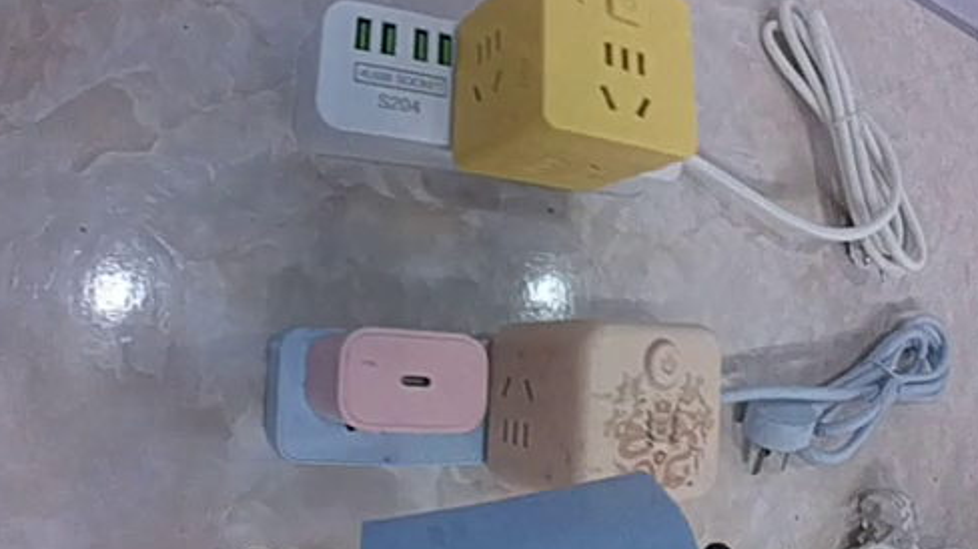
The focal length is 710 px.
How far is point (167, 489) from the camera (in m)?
0.21
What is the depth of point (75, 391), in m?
0.20
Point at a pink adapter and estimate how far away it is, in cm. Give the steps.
Pixel: (375, 379)
Edges: (394, 432), (400, 328)
Apparent size = √((400 - 394)² + (432 - 328)²) = 104 px
Real size ≈ 2.8 cm
Depth = focal length × real size / apparent size = 710 × 2.8 / 104 = 19.1 cm
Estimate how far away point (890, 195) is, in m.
0.35
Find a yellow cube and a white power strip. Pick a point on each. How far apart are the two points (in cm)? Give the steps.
Yellow cube: at (576, 59), depth ≈ 19.9 cm
White power strip: at (379, 69), depth ≈ 23.7 cm
Difference in the image plane ≈ 6.2 cm
Depth difference = 23.7 - 19.9 = 3.8 cm
Total distance = √(difference in the image plane² + depth difference²) = √(6.2² + 3.8²) = 7.3 cm
